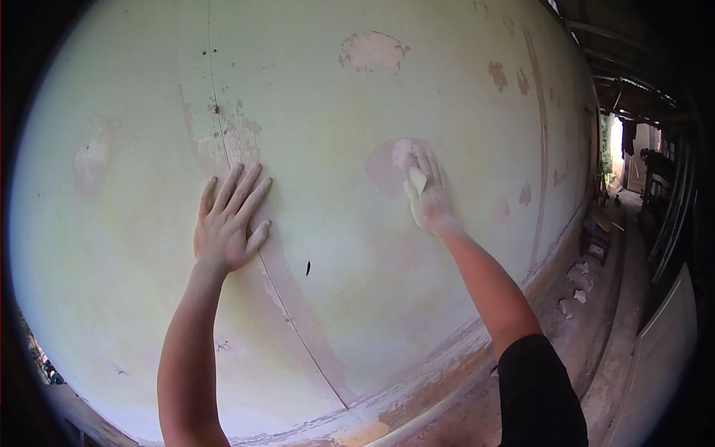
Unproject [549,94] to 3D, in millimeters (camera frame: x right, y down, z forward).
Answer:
(986, -716, 730)

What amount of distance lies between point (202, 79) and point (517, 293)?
0.62m

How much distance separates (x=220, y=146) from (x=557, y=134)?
1526 millimetres

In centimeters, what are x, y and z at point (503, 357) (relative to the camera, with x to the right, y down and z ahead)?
(21.0, 18.9, 25.3)

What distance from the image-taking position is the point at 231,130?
0.29m

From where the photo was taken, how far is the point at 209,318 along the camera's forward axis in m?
0.25

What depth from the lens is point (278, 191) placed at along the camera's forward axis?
365 mm

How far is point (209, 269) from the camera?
283 millimetres

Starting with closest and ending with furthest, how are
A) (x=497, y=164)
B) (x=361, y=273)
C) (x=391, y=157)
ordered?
(x=391, y=157) < (x=361, y=273) < (x=497, y=164)

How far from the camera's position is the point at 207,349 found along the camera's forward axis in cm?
22.6

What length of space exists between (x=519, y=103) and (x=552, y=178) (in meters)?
0.59

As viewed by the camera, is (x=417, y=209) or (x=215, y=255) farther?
(x=417, y=209)

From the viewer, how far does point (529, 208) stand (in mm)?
828

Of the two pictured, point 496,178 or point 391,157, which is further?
point 496,178

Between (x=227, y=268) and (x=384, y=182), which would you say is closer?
(x=227, y=268)

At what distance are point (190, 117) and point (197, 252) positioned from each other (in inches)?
8.59

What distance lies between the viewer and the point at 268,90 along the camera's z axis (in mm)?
300

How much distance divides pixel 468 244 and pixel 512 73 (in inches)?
27.56

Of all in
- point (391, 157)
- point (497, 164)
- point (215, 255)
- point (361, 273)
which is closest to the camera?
point (215, 255)

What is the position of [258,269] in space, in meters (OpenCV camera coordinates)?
(-0.189, 0.071, 0.385)

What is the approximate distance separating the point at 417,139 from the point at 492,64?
448 mm

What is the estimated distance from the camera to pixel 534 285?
4.148 feet

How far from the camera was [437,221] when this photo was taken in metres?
0.46
